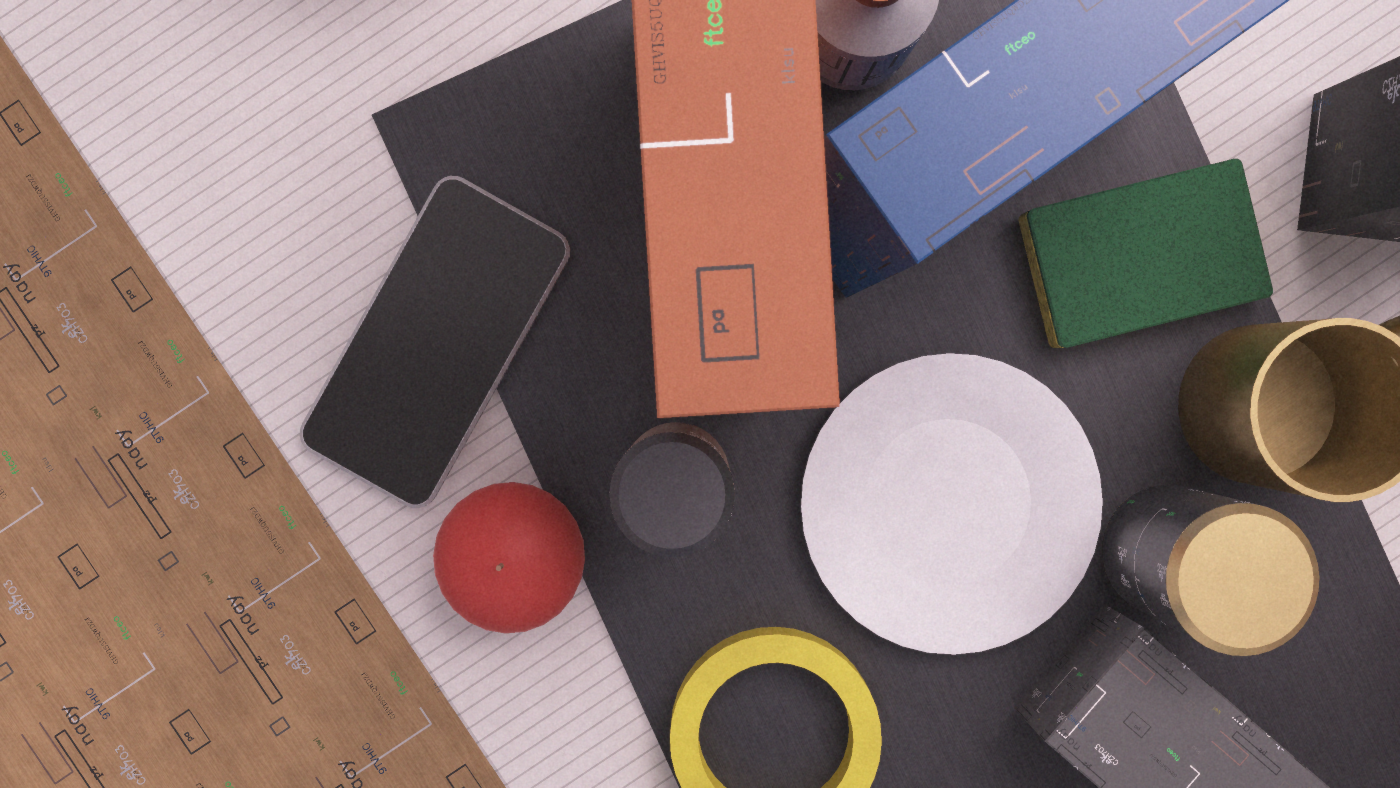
Input: The phone at (434,342): how much farther than the box at (735,206)?
Output: 32.1 cm
Input: Which of the two, the spot at (1157,287) or the spot at (657,463), is further from the camera?
Output: the spot at (1157,287)
Input: If I'm looking through this camera, how far away is the spot at (1285,779)?
Output: 75.5 cm
Input: The spot at (900,747) is how far from the camera?
Output: 83.1 cm
Input: dist the box at (735,206) to the spot at (739,643)?
Output: 35.6 cm
Input: How far from the camera would you say the spot at (739,643) is?
Output: 80.6 cm
